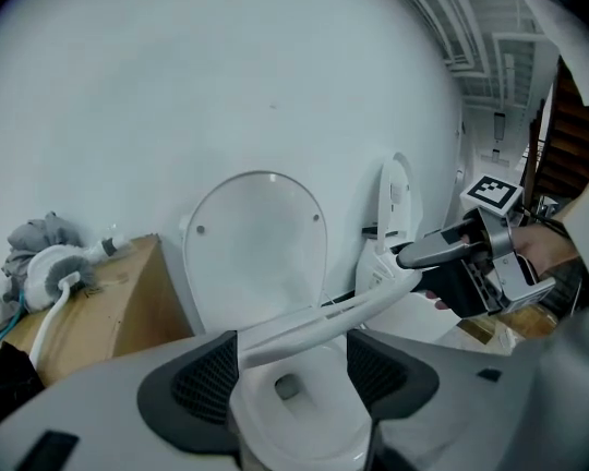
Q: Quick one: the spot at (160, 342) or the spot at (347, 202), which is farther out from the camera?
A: The spot at (347, 202)
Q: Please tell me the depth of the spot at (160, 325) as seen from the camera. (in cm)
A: 28.0cm
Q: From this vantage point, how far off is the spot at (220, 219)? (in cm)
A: 31.3cm
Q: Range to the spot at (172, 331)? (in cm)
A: 33.9cm
